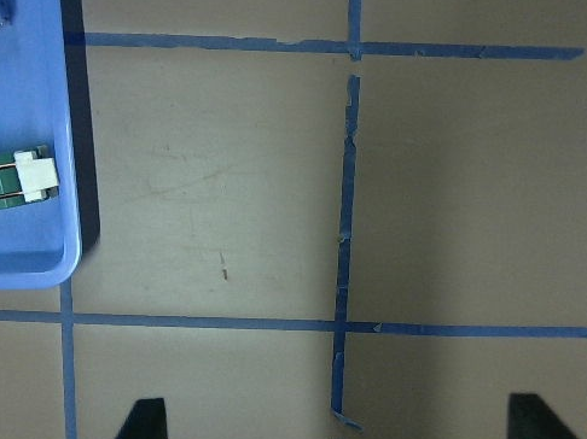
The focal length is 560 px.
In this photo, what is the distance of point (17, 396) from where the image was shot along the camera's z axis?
20.10 inches

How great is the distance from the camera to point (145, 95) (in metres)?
0.457

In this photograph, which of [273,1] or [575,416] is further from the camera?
[575,416]

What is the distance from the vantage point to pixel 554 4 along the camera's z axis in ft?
1.456

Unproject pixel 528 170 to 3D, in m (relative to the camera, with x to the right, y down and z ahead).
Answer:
(0.197, -0.041, 0.471)

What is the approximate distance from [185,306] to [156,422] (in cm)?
36.5

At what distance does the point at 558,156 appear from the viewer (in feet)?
1.539

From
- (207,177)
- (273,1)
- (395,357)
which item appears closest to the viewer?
(273,1)

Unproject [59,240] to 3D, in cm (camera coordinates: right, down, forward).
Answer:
(-20.0, 1.8, 47.8)

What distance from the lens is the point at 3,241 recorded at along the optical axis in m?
0.478

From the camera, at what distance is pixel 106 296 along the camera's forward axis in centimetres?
49.2

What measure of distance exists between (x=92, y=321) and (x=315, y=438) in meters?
0.229

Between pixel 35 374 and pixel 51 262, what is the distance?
11.6 cm

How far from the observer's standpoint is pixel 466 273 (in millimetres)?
490

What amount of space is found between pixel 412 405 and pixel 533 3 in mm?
360

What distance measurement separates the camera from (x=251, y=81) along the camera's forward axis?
0.455 m

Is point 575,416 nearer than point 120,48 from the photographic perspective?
No

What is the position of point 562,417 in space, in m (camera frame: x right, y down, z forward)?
(0.246, 0.182, 0.519)

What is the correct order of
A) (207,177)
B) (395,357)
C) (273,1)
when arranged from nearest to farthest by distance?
1. (273,1)
2. (207,177)
3. (395,357)

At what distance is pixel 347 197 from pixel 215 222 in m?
0.114

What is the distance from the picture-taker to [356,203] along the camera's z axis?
0.476 meters

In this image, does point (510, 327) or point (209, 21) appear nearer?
point (209, 21)

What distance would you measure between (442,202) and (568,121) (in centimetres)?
12.1
